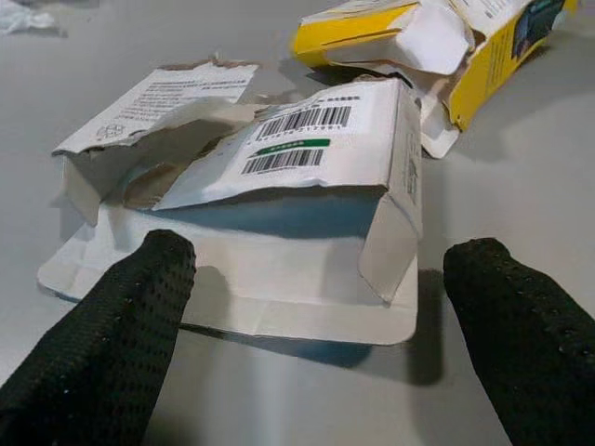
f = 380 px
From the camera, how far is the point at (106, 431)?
6.0 centimeters
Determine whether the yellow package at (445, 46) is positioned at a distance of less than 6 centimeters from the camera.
no
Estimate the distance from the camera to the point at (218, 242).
11.3 centimeters
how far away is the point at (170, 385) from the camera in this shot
9.1 centimeters
